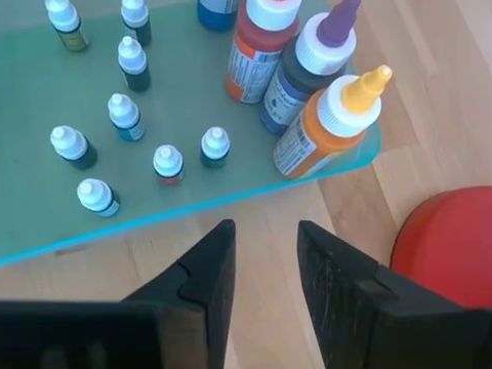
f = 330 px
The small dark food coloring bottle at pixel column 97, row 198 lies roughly 11.6 cm from the fingertips.
